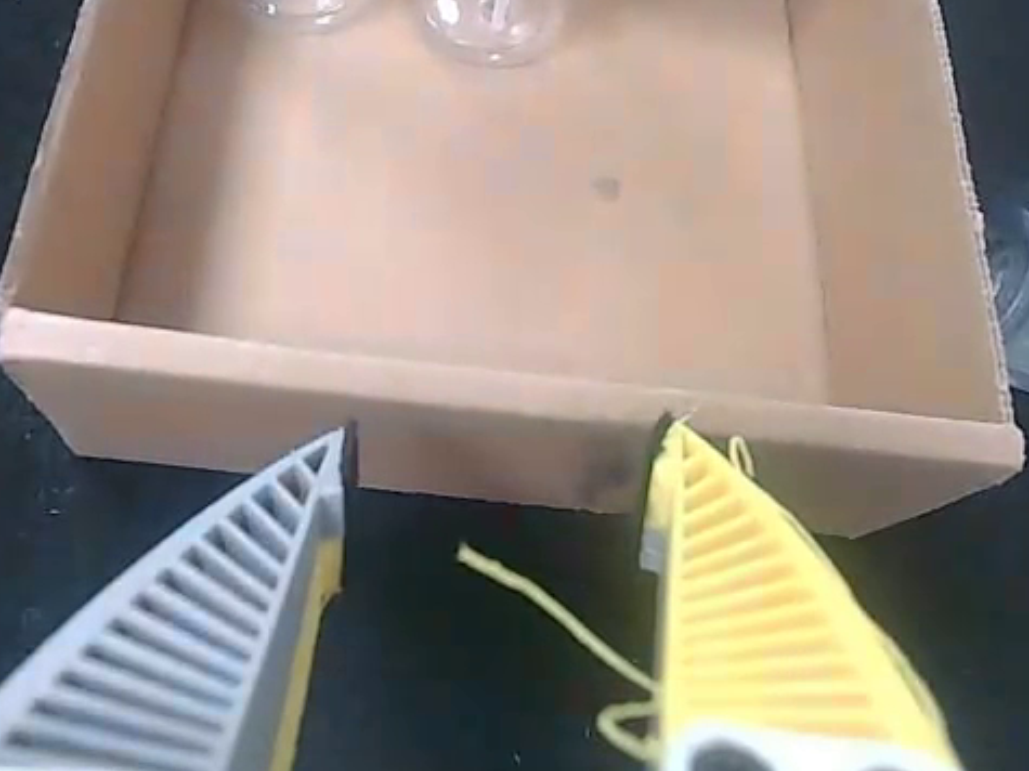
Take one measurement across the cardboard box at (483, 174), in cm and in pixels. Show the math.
Physical span ~ 16.5 cm
Endpoints: (33, 174), (967, 174)
Apparent span = 967 - 33 = 934 px
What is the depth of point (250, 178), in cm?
22.0
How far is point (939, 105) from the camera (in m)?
0.197
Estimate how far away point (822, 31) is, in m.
0.247
